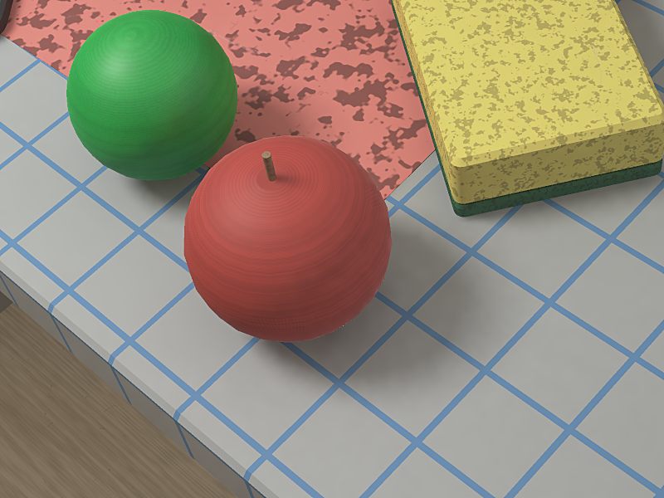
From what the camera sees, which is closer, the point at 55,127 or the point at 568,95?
the point at 568,95

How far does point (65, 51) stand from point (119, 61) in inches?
3.75

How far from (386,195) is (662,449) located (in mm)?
125

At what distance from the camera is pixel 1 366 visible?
4.950ft

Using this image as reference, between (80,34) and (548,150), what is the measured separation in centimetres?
19.7

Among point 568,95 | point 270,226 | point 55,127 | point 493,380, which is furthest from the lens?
point 55,127

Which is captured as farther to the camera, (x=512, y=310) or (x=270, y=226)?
(x=512, y=310)

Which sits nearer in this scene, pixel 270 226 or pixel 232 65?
pixel 270 226

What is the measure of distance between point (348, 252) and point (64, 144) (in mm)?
147

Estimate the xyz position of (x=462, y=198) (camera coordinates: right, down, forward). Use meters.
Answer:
(0.042, -0.016, 0.405)

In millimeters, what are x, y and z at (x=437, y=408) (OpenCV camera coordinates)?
(31, 47, 373)

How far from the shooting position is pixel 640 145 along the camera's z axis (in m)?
0.399

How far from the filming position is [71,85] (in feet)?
1.343

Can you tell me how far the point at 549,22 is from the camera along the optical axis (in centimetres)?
42.1

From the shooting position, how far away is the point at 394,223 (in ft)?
1.365

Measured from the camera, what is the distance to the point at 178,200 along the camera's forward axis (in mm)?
434

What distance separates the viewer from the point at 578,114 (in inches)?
15.60

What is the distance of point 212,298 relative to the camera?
366 millimetres

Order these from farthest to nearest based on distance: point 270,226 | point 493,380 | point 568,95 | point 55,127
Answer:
1. point 55,127
2. point 568,95
3. point 493,380
4. point 270,226

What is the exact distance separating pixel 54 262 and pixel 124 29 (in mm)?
82

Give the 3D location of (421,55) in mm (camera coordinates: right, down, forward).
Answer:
(30, -64, 421)

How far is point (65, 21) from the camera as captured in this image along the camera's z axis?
49.5cm

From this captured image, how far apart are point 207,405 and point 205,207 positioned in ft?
0.207
